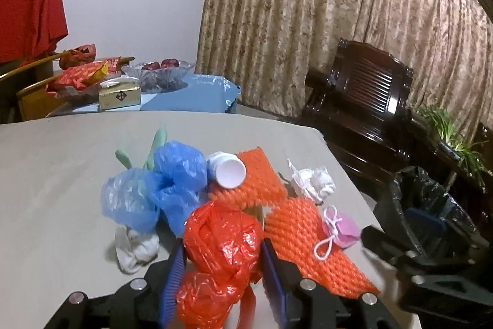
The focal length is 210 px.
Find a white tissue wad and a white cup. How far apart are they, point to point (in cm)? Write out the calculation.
White tissue wad: at (138, 250), depth ≈ 17.6 cm
White cup: at (229, 173), depth ≈ 18.2 cm
Offset across the image ≈ 10.5 cm
Depth offset = 18.2 - 17.6 = 0.6 cm
Straight-line distance = sqrt(offset across the image^2 + depth offset^2) = sqrt(10.5^2 + 0.6^2) = 10.5 cm
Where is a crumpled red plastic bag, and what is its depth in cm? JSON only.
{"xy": [218, 288], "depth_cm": 9.5}
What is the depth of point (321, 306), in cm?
6.1
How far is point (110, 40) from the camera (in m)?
1.252
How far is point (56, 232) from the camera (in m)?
0.195
